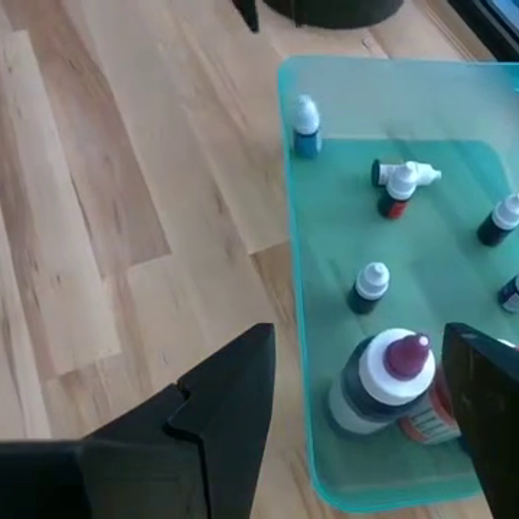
Along the direction of approach, how far does the bottle near (506, 216) lie ahead of the tips?
A. 39.7 cm B. 9.3 cm C. 19.2 cm
-> C.
how far sideways is the bottle near (506, 216) from the tool tip
A. left 10.7 cm B. right 10.7 cm
-> B.
